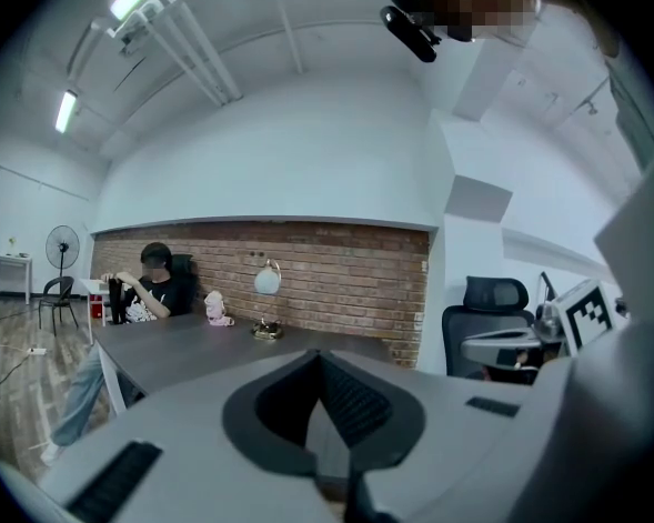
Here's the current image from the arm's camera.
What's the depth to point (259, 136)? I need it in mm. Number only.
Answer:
1064
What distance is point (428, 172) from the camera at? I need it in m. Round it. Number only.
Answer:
0.88
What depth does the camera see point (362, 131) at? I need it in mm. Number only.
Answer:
962
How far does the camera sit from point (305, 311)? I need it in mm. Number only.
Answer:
986
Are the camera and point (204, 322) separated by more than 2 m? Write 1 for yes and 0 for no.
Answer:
0
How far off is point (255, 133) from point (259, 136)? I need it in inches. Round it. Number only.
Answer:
2
